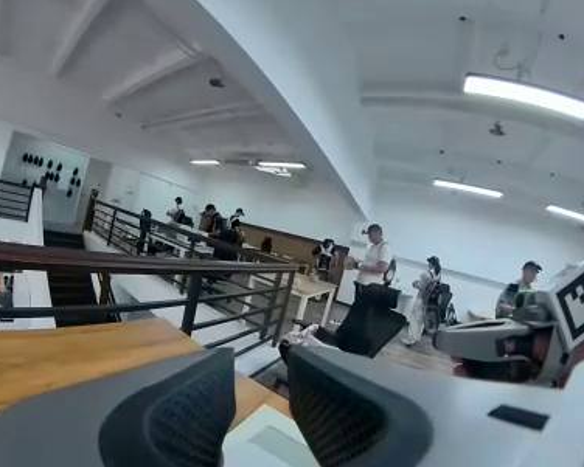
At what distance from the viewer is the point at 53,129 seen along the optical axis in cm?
360.9

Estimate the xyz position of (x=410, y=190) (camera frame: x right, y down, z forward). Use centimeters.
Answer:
(288.6, -104.7, 544.3)

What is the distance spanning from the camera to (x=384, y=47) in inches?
89.24

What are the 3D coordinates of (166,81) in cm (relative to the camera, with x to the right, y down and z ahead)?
(-223.1, -286.3, 352.9)

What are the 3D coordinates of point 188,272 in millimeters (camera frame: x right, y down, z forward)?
(-530, 202, 1126)

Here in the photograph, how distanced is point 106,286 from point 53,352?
4.85 m

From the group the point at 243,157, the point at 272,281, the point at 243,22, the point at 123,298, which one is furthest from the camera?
the point at 243,157

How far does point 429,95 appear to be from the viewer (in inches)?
106.22

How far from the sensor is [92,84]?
11.970ft

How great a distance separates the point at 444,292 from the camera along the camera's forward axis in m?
4.88

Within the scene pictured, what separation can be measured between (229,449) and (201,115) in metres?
5.45

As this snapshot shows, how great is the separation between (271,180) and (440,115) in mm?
4493

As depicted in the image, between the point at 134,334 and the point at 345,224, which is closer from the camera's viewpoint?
the point at 134,334

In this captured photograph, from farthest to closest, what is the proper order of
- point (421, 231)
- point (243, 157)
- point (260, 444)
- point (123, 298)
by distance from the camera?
point (243, 157), point (421, 231), point (123, 298), point (260, 444)

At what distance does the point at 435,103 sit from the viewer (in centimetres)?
273.4

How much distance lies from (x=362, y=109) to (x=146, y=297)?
14.539ft

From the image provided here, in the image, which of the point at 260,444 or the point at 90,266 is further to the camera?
the point at 90,266

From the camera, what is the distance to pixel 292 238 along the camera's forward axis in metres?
6.33

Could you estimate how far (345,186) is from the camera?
3297 millimetres

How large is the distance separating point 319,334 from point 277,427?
1.39 m

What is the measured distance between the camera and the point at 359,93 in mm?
3039

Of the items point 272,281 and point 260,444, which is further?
point 272,281

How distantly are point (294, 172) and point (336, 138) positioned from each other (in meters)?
3.89
